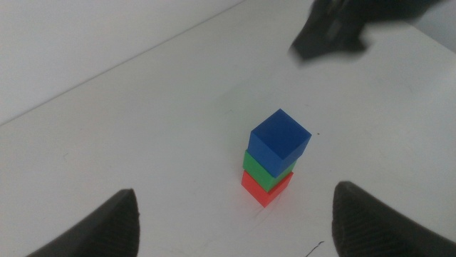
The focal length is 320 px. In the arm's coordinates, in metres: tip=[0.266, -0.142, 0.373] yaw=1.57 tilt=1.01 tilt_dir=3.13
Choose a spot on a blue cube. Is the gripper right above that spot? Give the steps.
Blue cube: at (279, 141)
Spot straight below the gripper: below the picture
Error right in the picture ~ 0.055 m
Error up in the picture ~ 0.153 m
Picture right, in the arm's axes = (cos(yaw), sin(yaw)) = (cos(1.57), sin(1.57)) = (0.001, 1.000)
Picture up, in the arm's axes = (-sin(yaw), cos(yaw)) = (-1.000, 0.001)
Move = error right * picture right + error up * picture up = 0.055 * (0.001, 1.000) + 0.153 * (-1.000, 0.001) = (-0.153, 0.055) m
New position = tip + move = (0.266, -0.142) + (-0.153, 0.055) = (0.113, -0.087) m
Length of the move = sqrt((-0.153)**2 + 0.055**2) = 0.163 m
Lined up (within 0.02 m)? 0.163 >= 0.02, so no
